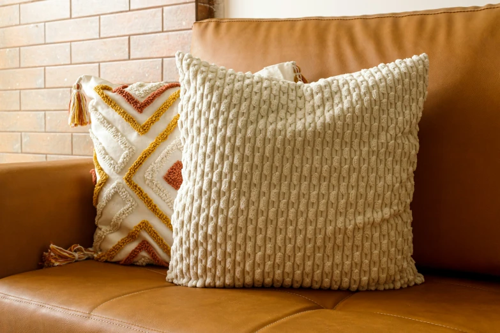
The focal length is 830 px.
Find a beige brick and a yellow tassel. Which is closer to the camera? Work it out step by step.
Beige brick: at (132, 71), depth ≈ 243.6 cm
Yellow tassel: at (66, 255), depth ≈ 178.8 cm
Depths: 178.8 < 243.6
Closer to the camera: yellow tassel
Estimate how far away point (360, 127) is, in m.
1.559
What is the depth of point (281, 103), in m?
1.589
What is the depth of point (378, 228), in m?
1.557
